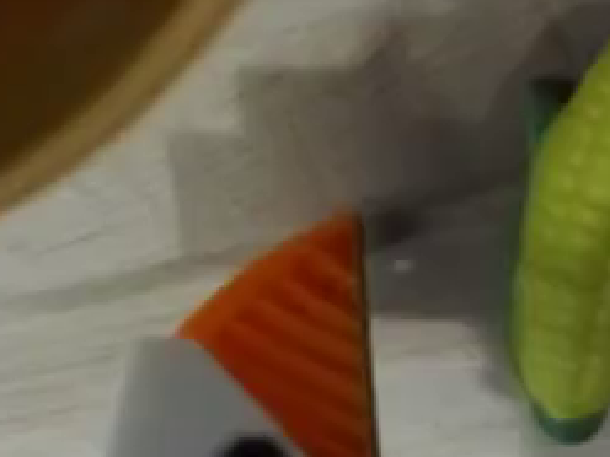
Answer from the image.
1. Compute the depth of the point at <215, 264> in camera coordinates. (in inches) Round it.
8 inches
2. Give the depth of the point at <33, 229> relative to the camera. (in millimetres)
196 millimetres
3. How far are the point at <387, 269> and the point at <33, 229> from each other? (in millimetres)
77 millimetres
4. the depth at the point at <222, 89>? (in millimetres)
177 millimetres
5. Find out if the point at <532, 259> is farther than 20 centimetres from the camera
no
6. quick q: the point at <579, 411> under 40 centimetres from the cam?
yes
